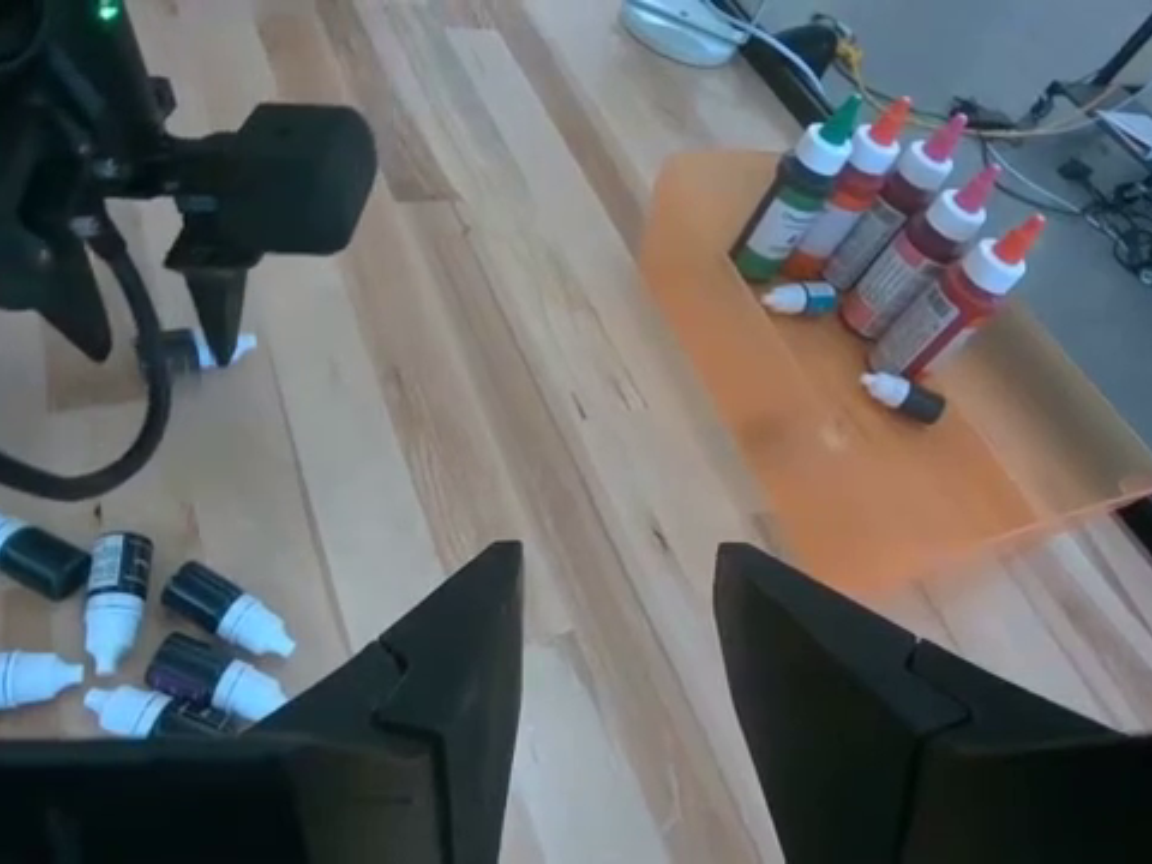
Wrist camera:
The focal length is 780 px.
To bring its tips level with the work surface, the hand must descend 20.0 centimeters.
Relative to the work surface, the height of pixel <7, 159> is 13.6 centimeters.
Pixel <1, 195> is 13.3 centimeters above the work surface.
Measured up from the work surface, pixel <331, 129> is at 12.9 centimeters.
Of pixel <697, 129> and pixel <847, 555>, pixel <847, 555> is higher.
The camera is 29.3 centimeters above the work surface.
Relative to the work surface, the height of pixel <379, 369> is 0.0 centimeters.
